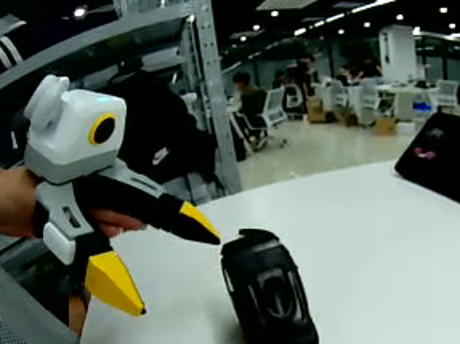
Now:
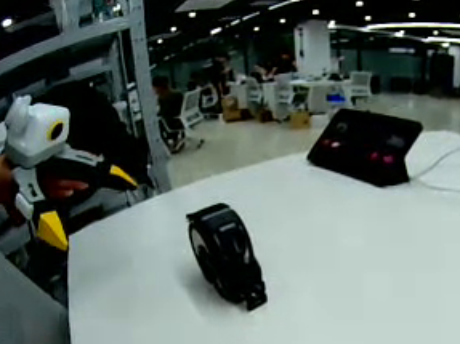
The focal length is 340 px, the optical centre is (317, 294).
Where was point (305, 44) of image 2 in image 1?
[390, 49]
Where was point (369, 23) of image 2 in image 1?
[453, 31]
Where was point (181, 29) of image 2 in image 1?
[265, 28]
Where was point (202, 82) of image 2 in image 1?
[286, 81]
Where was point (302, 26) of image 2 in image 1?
[386, 31]
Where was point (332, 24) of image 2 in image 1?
[417, 31]
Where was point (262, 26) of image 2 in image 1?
[346, 29]
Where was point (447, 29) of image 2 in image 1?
out of view
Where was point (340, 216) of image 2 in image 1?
[435, 254]
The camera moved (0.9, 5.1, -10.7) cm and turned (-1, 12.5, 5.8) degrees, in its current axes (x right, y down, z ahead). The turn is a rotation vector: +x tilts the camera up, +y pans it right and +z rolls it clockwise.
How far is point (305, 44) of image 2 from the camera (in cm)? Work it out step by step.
In image 1: (390, 49)
Lens distortion: too large to triangulate
Depth ≈ 442.2 cm
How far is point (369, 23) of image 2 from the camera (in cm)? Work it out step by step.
In image 1: (453, 31)
Lens distortion: too large to triangulate
Depth ≈ 436.3 cm
